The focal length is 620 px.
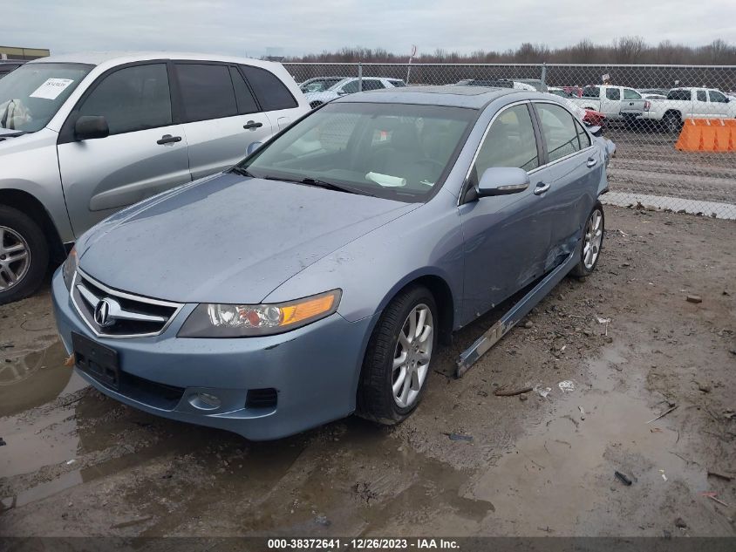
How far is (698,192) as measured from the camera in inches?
414

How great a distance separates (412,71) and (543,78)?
9.77 m

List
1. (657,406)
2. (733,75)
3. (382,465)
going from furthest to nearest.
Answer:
1. (733,75)
2. (657,406)
3. (382,465)

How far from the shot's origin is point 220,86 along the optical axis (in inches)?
236

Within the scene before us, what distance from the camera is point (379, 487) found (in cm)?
279

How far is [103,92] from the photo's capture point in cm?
511

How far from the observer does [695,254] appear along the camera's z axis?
21.4ft

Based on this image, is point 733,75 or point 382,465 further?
point 733,75

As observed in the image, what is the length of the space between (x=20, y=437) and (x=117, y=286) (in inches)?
39.3

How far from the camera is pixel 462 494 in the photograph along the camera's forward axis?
277cm

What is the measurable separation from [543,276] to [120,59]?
13.1 ft

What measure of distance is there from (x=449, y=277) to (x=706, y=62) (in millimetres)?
40824

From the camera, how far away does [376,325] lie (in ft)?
9.59

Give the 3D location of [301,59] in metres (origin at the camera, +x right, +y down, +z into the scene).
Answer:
(-3.50, -11.36, 32.72)

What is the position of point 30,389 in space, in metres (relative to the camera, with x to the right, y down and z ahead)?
(-1.92, 0.65, 3.55)

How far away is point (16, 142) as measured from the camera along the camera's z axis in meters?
4.58

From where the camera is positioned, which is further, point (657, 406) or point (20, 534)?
point (657, 406)

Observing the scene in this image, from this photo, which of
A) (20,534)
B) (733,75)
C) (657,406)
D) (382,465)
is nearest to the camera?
(20,534)

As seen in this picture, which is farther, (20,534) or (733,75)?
(733,75)

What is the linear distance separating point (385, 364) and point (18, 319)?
3001 millimetres

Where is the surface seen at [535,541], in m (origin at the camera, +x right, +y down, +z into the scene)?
(0.67, 1.07, 2.50)

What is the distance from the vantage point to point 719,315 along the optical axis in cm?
489

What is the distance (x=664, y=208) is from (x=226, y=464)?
25.4 feet
